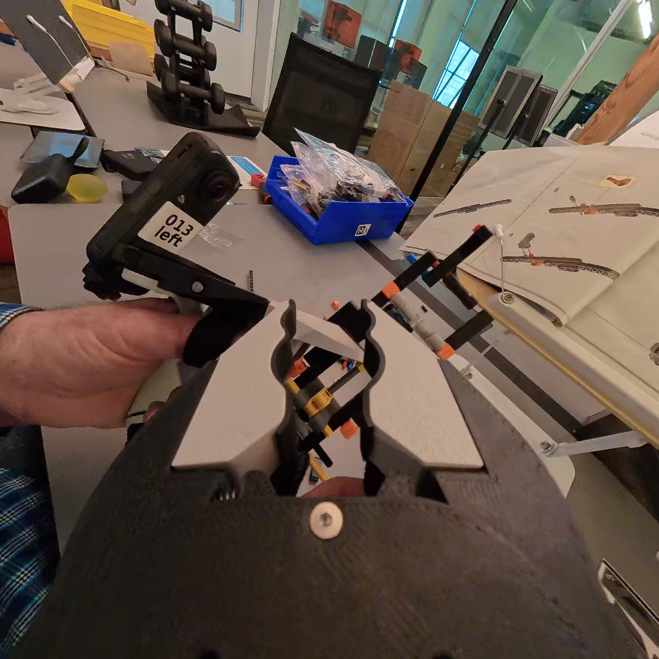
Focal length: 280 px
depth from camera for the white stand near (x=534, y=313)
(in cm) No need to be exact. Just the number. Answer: 27
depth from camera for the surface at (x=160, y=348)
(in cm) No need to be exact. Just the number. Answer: 15
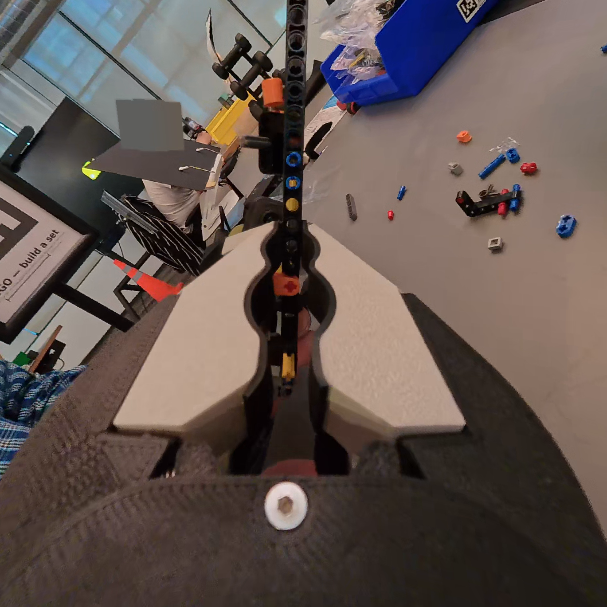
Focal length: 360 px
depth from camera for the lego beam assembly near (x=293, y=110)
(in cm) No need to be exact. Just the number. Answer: 12
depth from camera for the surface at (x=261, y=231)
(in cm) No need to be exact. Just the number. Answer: 12
